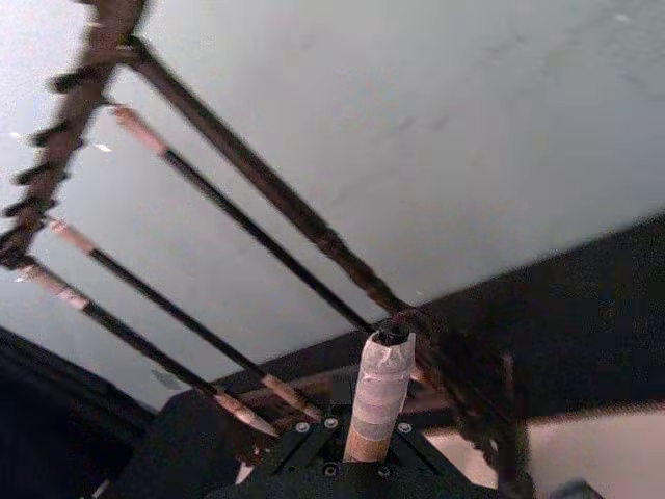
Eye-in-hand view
| pixel [185, 95] camera distance | 7.0 inches |
| distance camera to pixel [196, 265] | 21.2 inches |
| closest between pixel [170, 441] and pixel [381, 100] | pixel [381, 100] |
